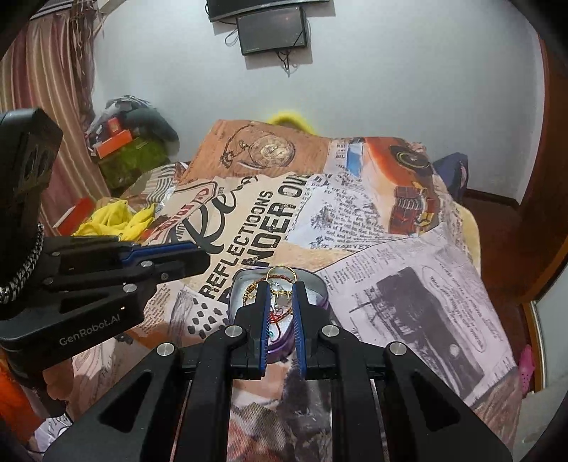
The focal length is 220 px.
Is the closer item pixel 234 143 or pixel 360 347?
pixel 360 347

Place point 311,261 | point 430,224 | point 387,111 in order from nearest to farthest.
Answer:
point 311,261 → point 430,224 → point 387,111

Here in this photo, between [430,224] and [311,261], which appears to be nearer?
[311,261]

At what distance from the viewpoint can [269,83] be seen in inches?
44.45

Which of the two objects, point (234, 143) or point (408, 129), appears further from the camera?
point (408, 129)

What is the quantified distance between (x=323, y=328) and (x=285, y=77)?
1412 mm

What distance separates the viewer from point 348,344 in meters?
0.07

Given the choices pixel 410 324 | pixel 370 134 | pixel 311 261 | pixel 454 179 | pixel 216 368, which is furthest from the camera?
pixel 370 134

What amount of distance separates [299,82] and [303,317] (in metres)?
1.39

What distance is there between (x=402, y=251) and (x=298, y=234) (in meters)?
0.15

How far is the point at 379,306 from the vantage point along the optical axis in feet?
0.67

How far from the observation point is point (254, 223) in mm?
338

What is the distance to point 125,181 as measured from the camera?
52.48 inches

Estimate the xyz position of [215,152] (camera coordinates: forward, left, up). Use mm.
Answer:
(613, 184, 248)

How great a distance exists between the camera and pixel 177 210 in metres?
0.51

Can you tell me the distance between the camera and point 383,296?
21.3 centimetres

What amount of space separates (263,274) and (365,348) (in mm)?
172

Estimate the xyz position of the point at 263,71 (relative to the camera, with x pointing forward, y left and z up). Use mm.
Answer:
(1079, 84, 1006)

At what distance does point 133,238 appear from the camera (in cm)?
48.4

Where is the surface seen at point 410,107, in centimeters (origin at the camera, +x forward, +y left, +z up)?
(99.3, -81.6, 78.0)

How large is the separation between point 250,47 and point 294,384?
1441 millimetres

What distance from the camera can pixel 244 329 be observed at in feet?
0.26

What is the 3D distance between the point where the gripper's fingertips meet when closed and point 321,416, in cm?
11.5

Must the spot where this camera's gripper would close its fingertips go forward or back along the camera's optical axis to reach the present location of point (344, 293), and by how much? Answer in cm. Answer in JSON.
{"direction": "forward", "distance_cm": 9.8}

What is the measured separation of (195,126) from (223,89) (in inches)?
14.72

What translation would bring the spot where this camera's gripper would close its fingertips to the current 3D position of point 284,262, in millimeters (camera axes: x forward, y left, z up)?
(146, -9, 3)

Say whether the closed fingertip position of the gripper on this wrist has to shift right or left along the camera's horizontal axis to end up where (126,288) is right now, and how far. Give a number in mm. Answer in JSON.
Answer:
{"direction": "left", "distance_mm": 71}
